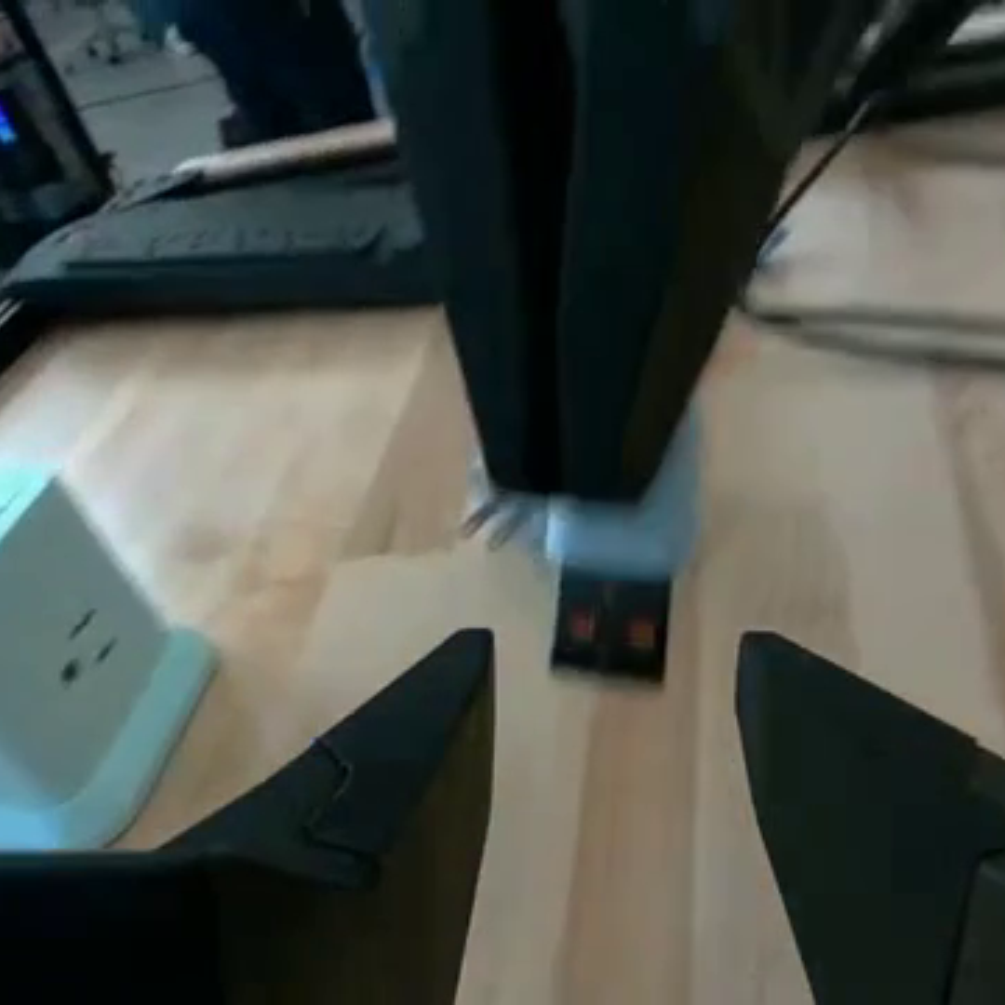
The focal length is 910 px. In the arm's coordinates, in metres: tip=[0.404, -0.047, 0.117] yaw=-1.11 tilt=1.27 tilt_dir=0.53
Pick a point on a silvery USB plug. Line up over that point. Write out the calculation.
Silvery USB plug: pixel (612, 573)
Spot straight below the gripper: (623, 668)
Gap right in the image ~ 0.002 m
Gap up in the image ~ -0.003 m
Image right, in the arm's axes = (cos(yaw), sin(yaw)) = (cos(-1.11), sin(-1.11)) = (0.445, -0.896)
Image up, in the arm's axes = (-sin(yaw), cos(yaw)) = (0.896, 0.445)
Move = gap right * image right + gap up * image up = 0.002 * (0.445, -0.896) + (-0.003) * (0.896, 0.445) = (-0.002, -0.003) m
Goal = tip + move = (0.404, -0.047) + (-0.002, -0.003) = (0.402, -0.050) m
Length of the move = sqrt((-0.002)**2 + (-0.003)**2) = 0.004 m
Lined up to begin with (within 0.02 m)? 0.004 < 0.02, so yes
